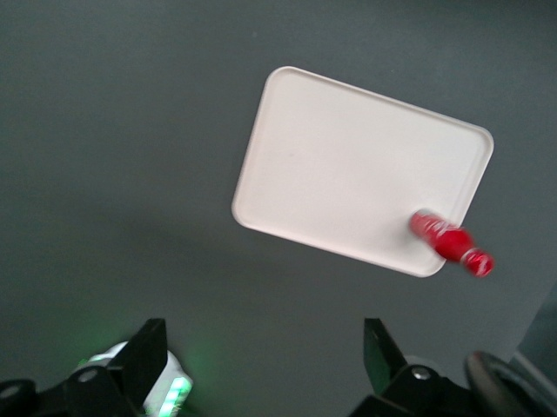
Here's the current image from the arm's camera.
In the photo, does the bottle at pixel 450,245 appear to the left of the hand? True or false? false
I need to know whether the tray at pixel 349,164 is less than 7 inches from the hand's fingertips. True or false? false
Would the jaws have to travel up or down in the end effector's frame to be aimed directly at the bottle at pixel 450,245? down
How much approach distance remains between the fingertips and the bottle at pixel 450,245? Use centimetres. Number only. 26.4
